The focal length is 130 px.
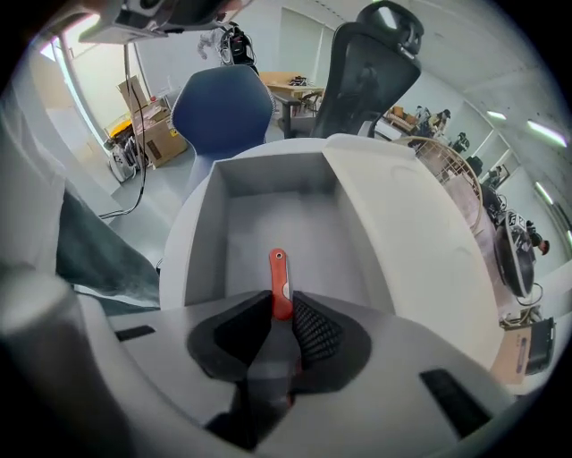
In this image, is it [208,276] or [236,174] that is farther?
[236,174]

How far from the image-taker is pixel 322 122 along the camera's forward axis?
1.692ft

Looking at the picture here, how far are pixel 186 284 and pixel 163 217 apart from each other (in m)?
1.305

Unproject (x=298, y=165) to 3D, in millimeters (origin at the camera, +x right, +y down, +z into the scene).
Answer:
(14, -62, 130)

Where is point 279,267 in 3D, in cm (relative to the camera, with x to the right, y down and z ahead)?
(-0.5, 3.7, 11.9)

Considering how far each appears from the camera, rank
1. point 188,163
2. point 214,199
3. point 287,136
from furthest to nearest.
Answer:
point 188,163 → point 287,136 → point 214,199

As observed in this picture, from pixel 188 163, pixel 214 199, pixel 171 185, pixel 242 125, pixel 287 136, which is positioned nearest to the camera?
pixel 214 199

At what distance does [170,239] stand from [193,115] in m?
0.606

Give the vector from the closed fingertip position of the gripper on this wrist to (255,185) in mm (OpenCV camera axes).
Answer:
(-26, -98, 38)

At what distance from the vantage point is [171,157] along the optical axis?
50.28 inches

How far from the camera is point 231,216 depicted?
0.141 m

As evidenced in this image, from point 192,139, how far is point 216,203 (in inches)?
25.61

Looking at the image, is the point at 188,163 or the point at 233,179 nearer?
the point at 233,179

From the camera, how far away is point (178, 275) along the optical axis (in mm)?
111

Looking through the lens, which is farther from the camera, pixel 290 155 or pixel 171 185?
pixel 171 185

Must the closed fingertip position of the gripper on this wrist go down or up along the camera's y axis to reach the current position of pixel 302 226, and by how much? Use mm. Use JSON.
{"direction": "up", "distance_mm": 52}

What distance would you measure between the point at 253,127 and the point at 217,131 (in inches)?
6.62

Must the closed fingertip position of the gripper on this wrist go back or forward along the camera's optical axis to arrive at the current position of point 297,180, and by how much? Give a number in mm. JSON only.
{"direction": "forward", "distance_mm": 38}

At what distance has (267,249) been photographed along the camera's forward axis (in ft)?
0.406

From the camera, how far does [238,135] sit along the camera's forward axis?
0.560m

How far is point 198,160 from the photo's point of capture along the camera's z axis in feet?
1.875

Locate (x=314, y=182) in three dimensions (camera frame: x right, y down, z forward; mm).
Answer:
(34, -50, 147)

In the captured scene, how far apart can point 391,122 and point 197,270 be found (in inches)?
231.70

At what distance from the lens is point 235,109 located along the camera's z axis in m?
0.453

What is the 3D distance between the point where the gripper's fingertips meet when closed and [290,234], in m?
0.052

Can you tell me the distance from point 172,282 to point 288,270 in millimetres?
117

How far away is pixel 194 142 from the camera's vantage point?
51.2 cm
